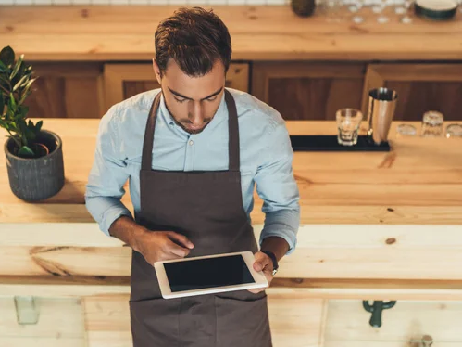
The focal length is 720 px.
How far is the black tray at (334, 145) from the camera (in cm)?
235.5
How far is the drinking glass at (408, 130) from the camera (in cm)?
246.9
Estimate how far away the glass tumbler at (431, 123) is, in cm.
243.9
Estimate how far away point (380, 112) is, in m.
2.34
